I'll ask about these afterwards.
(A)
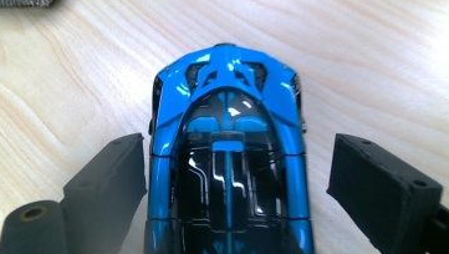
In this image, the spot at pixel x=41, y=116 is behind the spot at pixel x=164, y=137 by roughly 4.9 cm.
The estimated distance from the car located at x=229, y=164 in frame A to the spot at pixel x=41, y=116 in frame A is 11.8 cm.
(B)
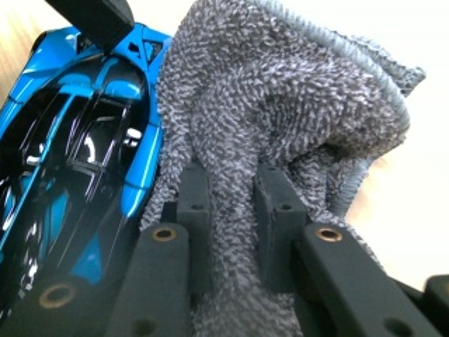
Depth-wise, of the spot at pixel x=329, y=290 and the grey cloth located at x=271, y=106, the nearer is the spot at pixel x=329, y=290.
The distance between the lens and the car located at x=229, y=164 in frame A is 8.5 cm.
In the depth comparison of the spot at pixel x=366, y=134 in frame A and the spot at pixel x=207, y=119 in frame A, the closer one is the spot at pixel x=207, y=119 in frame A.
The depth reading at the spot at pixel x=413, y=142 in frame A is 13.5 cm.
